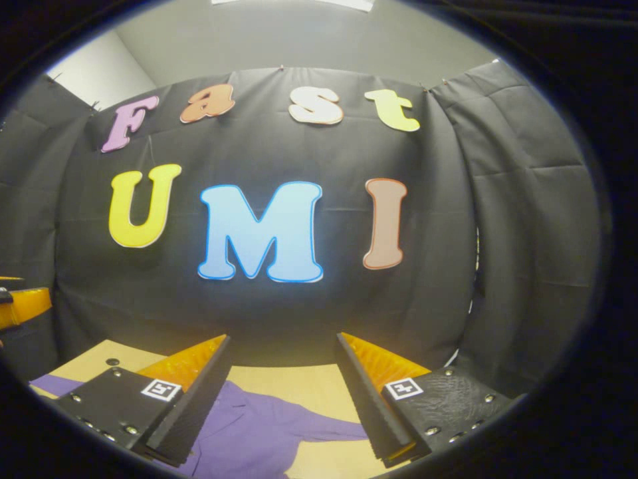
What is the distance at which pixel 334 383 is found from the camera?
50.5 cm

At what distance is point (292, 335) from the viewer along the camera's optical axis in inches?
23.24

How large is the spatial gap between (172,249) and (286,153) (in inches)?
19.34

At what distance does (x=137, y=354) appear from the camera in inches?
16.95

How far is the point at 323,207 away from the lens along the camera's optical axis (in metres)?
0.61

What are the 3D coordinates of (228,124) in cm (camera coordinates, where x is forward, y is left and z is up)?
(60.9, 29.8, 47.2)

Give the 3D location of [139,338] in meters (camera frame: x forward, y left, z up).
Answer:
(0.470, 0.604, -0.395)

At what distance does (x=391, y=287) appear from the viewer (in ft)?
2.17

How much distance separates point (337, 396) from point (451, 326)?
21.56 inches

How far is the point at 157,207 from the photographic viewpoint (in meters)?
0.52

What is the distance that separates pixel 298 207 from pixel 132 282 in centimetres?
60.8

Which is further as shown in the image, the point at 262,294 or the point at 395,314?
the point at 395,314

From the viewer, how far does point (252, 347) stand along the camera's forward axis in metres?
0.56

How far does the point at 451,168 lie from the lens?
73.6cm

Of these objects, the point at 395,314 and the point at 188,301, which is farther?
the point at 395,314

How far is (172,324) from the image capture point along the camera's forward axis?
1.677ft

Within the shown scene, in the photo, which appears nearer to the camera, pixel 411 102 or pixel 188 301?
pixel 188 301

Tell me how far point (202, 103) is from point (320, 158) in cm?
57.4

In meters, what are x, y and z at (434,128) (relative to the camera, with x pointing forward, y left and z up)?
(0.752, -0.552, 0.564)

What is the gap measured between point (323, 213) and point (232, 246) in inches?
11.01

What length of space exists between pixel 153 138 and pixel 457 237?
4.030 feet
